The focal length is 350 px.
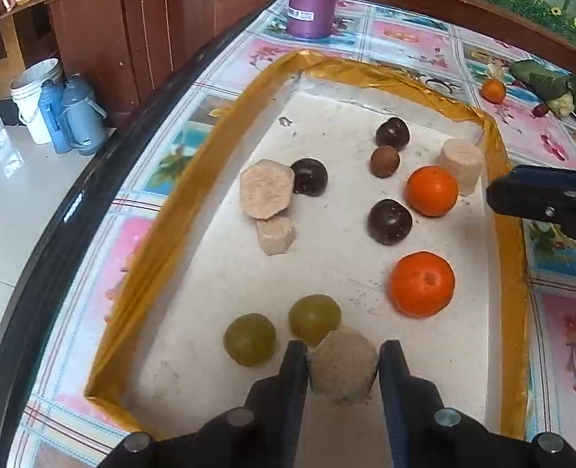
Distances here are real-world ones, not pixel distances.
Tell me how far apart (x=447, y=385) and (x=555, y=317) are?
0.105 meters

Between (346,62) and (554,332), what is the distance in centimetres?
26.4

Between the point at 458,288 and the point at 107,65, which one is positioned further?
the point at 107,65

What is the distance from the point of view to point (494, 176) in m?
0.225

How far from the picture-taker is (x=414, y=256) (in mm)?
172

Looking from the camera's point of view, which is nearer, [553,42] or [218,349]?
[218,349]

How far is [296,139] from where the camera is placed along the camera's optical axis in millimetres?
260

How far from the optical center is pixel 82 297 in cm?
17.9

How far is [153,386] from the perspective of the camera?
0.150 metres

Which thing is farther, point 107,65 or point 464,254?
point 107,65

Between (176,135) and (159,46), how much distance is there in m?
1.276

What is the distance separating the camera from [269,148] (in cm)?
25.3

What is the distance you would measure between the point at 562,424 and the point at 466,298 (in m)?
0.105

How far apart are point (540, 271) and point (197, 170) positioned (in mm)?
240

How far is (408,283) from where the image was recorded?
0.540 feet

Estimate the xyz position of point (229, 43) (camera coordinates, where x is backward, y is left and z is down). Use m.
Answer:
(-0.365, 0.076, -0.226)

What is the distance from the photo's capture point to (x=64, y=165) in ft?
4.417

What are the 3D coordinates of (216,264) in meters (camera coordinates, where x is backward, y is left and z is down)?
(-0.193, 0.040, 0.017)

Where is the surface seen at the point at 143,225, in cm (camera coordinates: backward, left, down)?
(-21.1, 9.4, -0.7)

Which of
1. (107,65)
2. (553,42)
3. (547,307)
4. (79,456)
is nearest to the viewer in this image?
(79,456)

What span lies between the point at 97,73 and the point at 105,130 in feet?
0.915

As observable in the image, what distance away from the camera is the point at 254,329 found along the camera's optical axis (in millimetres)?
152

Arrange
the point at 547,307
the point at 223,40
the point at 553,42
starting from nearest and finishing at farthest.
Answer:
the point at 547,307 → the point at 223,40 → the point at 553,42
